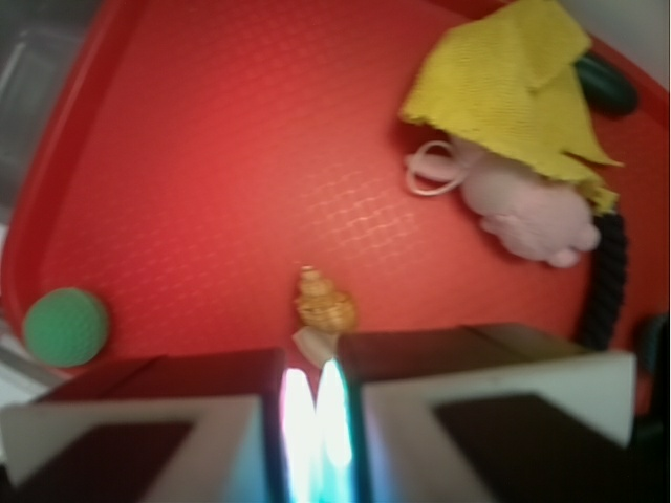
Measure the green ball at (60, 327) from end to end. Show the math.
Physical size ~ 4.2 cm
Edge pixels: (23, 327), (108, 327)
Size in the image = 108 - 23 = 85 px
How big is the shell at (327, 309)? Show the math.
Physical size ~ 3.3 cm
Edge pixels: (298, 287), (353, 328)
Size in the image = sqrt((353 - 298)**2 + (328 - 287)**2) = 69 px
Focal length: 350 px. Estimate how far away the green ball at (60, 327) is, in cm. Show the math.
Distance from the camera = focal length * physical size / size in the image = 350 * 4.2 / 85 = 17.3 cm
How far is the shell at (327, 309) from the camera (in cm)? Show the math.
Distance from the camera = focal length * physical size / size in the image = 350 * 3.3 / 69 = 16.7 cm
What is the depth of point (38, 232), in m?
0.19
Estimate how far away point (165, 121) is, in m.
0.20
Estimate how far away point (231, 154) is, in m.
0.20
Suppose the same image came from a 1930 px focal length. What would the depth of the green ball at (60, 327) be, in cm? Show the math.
Distance from the camera = focal length * physical size / size in the image = 1930 * 4.2 / 85 = 95.4 cm
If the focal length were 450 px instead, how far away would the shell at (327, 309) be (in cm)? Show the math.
Distance from the camera = focal length * physical size / size in the image = 450 * 3.3 / 69 = 21.5 cm
